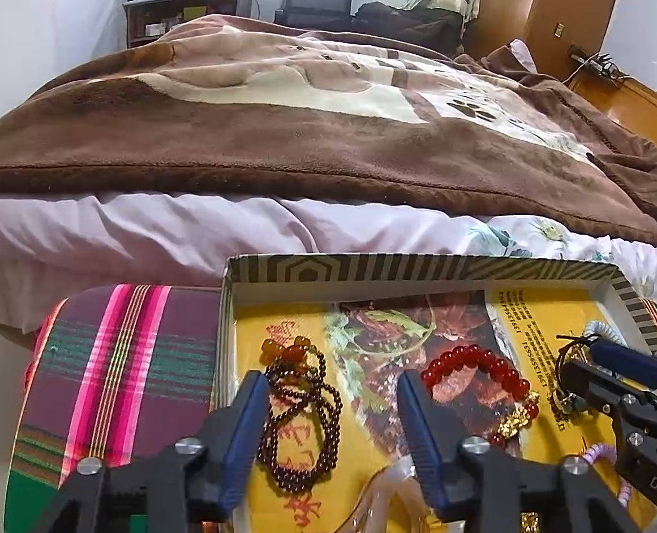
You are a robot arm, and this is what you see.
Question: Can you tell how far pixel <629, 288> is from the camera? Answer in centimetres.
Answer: Roughly 22.4 centimetres

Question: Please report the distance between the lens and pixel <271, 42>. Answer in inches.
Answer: Roughly 32.3 inches

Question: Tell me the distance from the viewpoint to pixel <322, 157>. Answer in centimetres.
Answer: Roughly 41.2 centimetres

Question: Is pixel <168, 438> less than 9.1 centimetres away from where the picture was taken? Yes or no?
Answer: No

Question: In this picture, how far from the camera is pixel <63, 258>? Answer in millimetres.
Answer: Roughly 284 millimetres

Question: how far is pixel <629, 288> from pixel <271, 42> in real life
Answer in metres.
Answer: Roughly 0.977 metres

